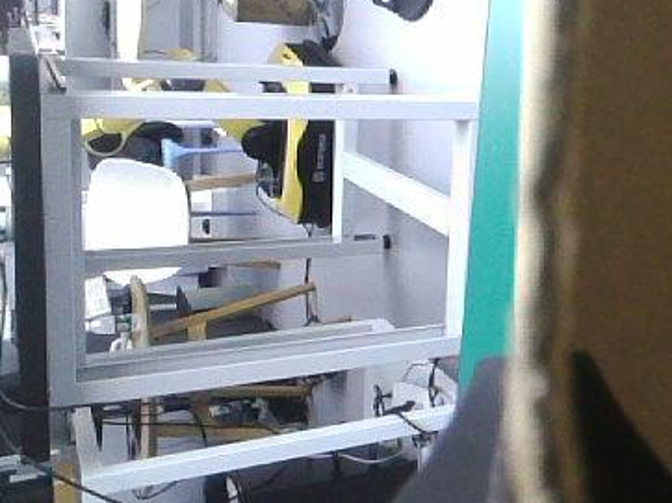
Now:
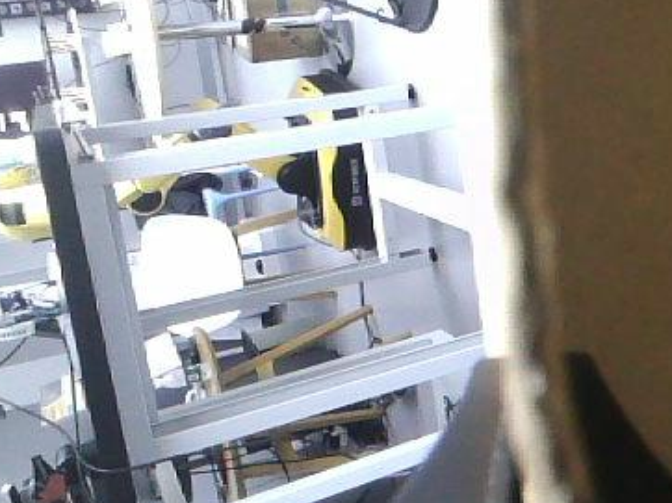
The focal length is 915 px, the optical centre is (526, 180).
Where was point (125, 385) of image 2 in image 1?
[58, 323]
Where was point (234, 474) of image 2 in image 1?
[148, 430]
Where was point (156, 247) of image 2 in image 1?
[105, 189]
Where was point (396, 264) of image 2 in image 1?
[347, 246]
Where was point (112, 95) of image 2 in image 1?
[85, 29]
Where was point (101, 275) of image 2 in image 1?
[52, 209]
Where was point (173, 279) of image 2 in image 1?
[116, 224]
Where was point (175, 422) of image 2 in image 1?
[101, 369]
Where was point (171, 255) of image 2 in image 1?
[120, 200]
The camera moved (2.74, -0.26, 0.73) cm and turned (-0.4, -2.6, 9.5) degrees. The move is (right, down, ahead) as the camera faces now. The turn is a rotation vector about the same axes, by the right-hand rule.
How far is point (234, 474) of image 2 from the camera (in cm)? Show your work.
Match in image 1: (148, 430)
Lens distortion: small
With the camera's turn undone = (148, 430) rotated by (0.4, 2.6, -9.5) degrees = (241, 474)
Disparity in x = 241 - 234 = 7 px, too small to triangulate
Depth by eye ≈ 384.8 cm
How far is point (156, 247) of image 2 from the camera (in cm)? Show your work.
Match in image 1: (105, 189)
Lens distortion: small
With the camera's turn undone = (105, 189) rotated by (0.4, 2.6, -9.5) degrees = (161, 247)
Disparity in x = 161 - 156 = 5 px, too small to triangulate
Depth by eye ≈ 435.1 cm
